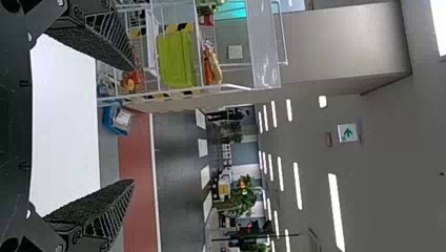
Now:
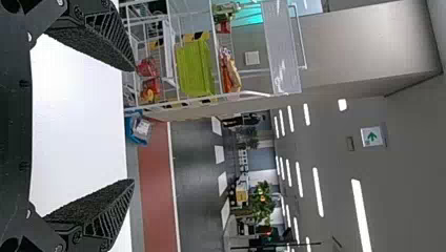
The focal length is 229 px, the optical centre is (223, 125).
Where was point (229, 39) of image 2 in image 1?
[212, 32]
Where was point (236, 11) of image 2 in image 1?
[219, 3]
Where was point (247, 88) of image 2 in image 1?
[229, 82]
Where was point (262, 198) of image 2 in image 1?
[244, 192]
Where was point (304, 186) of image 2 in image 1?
[285, 180]
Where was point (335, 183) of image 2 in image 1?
[313, 177]
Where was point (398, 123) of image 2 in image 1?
[372, 120]
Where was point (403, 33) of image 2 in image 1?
[378, 34]
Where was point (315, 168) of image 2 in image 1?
[295, 163]
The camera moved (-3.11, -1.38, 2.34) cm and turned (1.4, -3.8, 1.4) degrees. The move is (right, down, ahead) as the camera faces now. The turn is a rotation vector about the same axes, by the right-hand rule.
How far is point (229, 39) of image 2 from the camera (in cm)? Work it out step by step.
In image 1: (212, 32)
Lens distortion: small
Without the rotation = (212, 32) rotated by (-1.4, 3.8, -1.4) degrees = (225, 39)
Shift in x = 225 − 229 = -4 px, too small to triangulate
Depth by eye ≈ 214.5 cm
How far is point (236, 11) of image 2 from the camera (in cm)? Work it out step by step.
In image 1: (219, 3)
Lens distortion: small
Without the rotation = (219, 3) rotated by (-1.4, 3.8, -1.4) degrees = (231, 10)
Shift in x = 231 − 236 = -5 px, too small to triangulate
Depth by eye ≈ 155.9 cm
